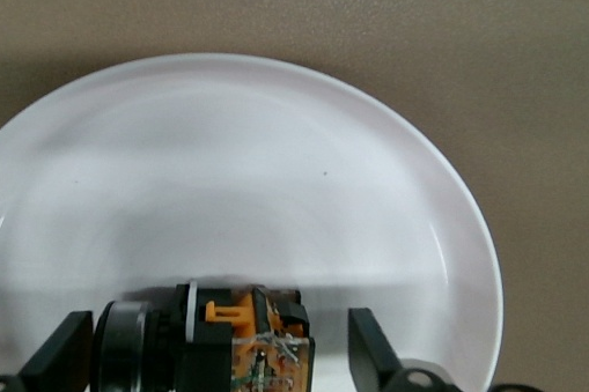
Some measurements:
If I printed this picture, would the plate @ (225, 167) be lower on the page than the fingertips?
No

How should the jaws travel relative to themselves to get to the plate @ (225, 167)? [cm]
Right 0.3 cm; up 5.8 cm; back 1.2 cm

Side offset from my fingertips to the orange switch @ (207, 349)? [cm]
Left 0.2 cm

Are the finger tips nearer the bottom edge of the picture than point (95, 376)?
No

